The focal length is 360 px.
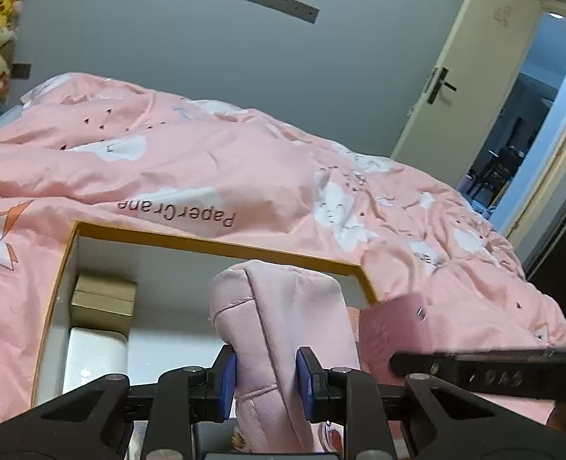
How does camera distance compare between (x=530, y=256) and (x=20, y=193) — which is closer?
(x=20, y=193)

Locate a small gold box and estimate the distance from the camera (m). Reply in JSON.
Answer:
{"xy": [104, 301], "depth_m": 0.288}

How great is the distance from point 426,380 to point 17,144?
0.67 meters

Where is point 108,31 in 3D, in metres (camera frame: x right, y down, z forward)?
(-0.886, -1.069, 1.504)

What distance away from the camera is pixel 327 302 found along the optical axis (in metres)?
0.16

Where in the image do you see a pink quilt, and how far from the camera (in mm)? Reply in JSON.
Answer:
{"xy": [173, 179], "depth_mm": 520}

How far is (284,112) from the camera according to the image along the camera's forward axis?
200.2 cm

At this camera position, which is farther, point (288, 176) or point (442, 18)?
point (442, 18)

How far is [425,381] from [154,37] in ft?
6.49

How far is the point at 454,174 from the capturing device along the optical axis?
2.31 metres

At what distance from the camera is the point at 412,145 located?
2107 mm

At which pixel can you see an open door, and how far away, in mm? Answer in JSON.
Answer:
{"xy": [460, 93], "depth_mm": 1964}

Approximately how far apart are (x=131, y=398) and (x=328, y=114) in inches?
83.95

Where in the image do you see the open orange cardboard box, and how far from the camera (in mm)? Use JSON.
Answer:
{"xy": [220, 247], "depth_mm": 330}

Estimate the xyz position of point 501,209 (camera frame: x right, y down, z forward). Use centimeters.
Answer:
(219.9, -26.0, 314.5)

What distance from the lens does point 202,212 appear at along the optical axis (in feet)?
1.67

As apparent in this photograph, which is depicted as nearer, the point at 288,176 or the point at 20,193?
the point at 20,193

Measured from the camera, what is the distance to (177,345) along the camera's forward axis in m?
0.35

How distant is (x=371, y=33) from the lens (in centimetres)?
182.1

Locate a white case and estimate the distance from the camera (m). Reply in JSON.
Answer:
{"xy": [94, 366], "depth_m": 0.263}

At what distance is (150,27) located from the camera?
1.56 m

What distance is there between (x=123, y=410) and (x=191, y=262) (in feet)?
0.85

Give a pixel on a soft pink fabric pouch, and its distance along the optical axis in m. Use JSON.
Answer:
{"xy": [283, 332], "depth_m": 0.134}
